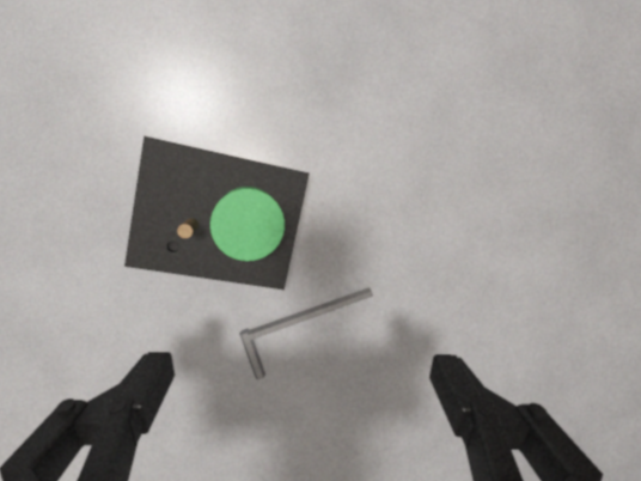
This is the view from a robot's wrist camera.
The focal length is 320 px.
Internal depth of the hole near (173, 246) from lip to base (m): 0.004
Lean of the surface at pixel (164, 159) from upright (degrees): 90
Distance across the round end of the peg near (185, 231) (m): 0.006
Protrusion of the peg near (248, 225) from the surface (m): 0.023
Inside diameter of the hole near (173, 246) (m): 0.006
